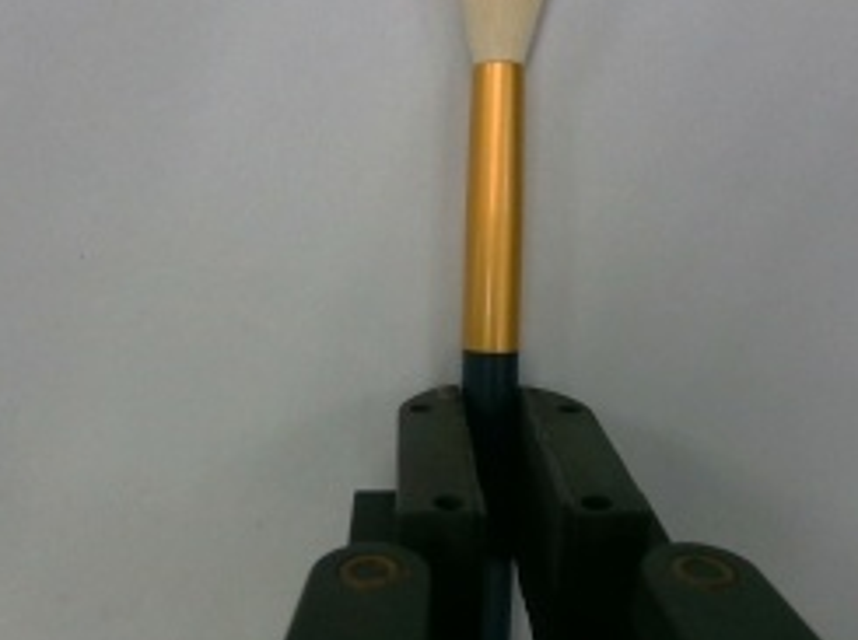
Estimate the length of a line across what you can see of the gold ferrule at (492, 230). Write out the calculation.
Physical size ≈ 3.7 cm
Edge pixels: (492, 64), (492, 351)
Size in the image = 351 - 64 = 287 px
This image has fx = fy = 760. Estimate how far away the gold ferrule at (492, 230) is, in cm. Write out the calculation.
Depth = focal length · physical size / size in the image = 760 · 3.7 / 287 = 9.8 cm
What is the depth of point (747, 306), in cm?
10.8
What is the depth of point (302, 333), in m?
0.109
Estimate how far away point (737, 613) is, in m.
0.061
